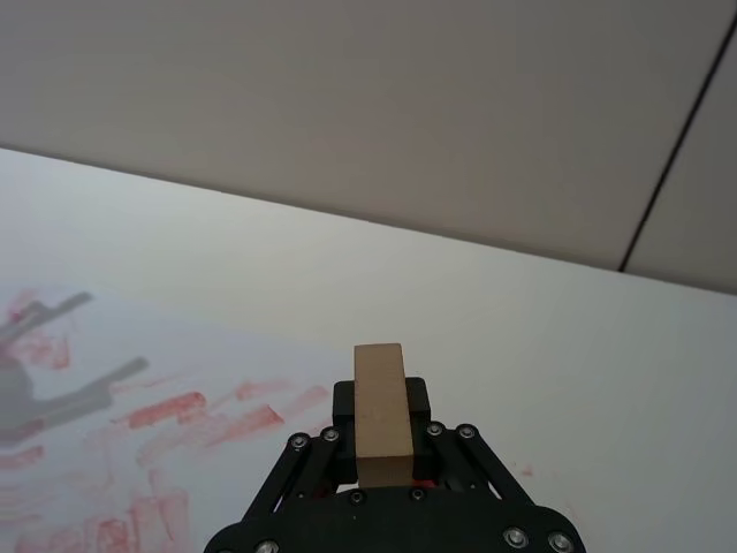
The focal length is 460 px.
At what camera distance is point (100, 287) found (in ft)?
1.154

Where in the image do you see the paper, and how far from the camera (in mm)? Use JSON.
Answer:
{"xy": [174, 369], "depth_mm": 294}

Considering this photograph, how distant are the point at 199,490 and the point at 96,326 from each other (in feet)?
0.525

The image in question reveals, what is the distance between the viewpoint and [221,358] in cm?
30.1

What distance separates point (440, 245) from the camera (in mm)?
394

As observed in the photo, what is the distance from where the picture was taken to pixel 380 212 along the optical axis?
1.403 feet

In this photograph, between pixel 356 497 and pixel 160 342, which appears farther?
pixel 160 342

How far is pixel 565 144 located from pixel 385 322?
188 millimetres

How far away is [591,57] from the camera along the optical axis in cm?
29.9

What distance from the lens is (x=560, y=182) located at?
0.353 metres

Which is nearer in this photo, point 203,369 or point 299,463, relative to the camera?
point 299,463

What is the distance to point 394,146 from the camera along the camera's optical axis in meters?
0.386

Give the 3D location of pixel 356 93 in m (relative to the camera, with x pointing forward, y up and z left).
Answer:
(0.371, 0.150, 0.012)

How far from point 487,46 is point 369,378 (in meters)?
0.267

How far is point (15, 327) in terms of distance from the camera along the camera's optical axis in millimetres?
321

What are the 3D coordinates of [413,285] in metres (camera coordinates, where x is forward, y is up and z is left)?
(0.356, -0.007, -0.034)

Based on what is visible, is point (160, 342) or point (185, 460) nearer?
point (185, 460)

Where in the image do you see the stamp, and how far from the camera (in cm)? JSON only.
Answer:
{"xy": [380, 387], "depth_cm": 15.5}

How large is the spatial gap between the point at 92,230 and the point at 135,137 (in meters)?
0.132
